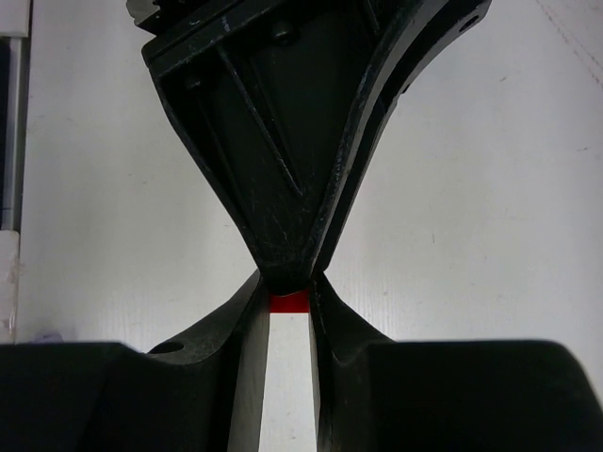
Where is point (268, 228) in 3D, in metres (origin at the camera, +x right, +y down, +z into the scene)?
(-0.011, 0.000, 0.122)

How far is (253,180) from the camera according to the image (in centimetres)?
11.9

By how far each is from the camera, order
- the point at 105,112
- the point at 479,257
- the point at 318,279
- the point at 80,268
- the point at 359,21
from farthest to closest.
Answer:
the point at 479,257 → the point at 105,112 → the point at 80,268 → the point at 318,279 → the point at 359,21

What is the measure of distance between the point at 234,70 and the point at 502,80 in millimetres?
457

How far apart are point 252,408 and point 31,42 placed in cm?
47.2

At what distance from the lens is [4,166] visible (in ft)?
1.194

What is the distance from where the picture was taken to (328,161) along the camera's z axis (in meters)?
0.112

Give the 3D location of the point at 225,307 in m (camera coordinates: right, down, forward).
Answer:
(-0.021, 0.021, 0.101)

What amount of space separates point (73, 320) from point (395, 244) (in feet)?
1.094

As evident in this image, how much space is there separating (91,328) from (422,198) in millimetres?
367

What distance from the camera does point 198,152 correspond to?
11.2cm

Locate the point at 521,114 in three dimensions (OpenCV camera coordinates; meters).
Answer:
(0.265, -0.139, 0.448)

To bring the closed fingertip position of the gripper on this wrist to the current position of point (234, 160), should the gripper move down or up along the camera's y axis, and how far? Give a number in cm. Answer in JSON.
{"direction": "up", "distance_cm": 4.1}

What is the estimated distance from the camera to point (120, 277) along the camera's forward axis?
366mm

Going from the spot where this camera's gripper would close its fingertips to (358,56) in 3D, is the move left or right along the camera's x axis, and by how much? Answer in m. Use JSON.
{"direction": "right", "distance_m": 0.020}

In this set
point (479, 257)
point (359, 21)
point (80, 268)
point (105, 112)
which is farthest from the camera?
point (479, 257)

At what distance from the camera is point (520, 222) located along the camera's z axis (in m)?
0.428

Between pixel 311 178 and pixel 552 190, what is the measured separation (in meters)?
0.440

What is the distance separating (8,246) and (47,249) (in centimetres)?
3.6

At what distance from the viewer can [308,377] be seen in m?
0.375

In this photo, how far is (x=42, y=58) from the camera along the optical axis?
38.6 centimetres

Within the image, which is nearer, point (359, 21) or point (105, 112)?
point (359, 21)

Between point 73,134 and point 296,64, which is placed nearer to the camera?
point 296,64

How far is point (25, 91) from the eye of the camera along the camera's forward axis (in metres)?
0.379

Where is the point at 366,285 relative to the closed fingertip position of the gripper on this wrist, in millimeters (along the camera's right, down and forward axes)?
(72, 41, 246)

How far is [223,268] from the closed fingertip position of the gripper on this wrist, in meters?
0.244
